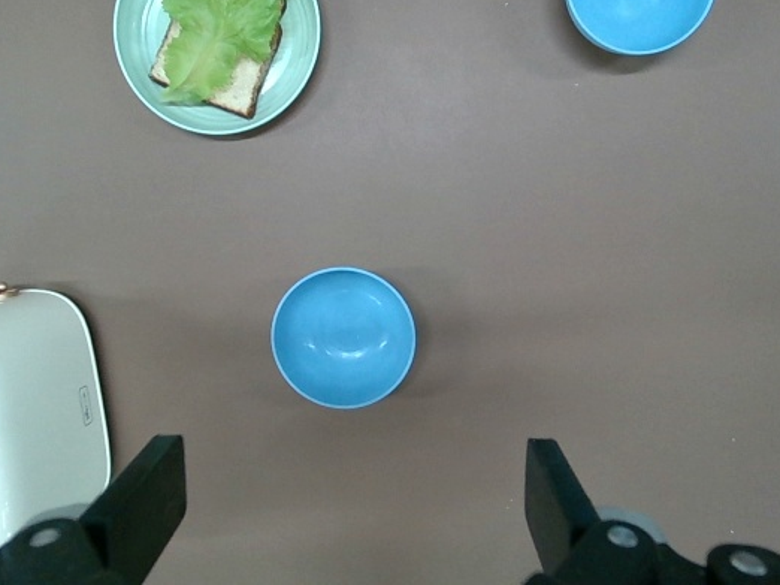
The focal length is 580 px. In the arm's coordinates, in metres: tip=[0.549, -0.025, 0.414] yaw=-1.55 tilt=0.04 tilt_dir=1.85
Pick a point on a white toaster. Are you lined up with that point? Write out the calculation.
White toaster: at (9, 427)
Where the gripper would land: (399, 253)
Offset right in the image ≈ -0.309 m
Offset up in the image ≈ -0.114 m
Image right, in the arm's axes = (cos(yaw), sin(yaw)) = (cos(-1.55), sin(-1.55)) = (0.021, -1.000)
Image up, in the arm's axes = (-sin(yaw), cos(yaw)) = (1.000, 0.021)
Move = offset right × image right + offset up × image up = -0.309 × (0.021, -1.000) + (-0.114) × (1.000, 0.021) = (-0.120, 0.307) m
Goal = tip + move = (0.549, -0.025) + (-0.120, 0.307) = (0.429, 0.282) m
Length of the move = √((-0.120)² + 0.307²) = 0.330 m
Lined up (within 0.02 m)? 0.330 ≥ 0.02, so no
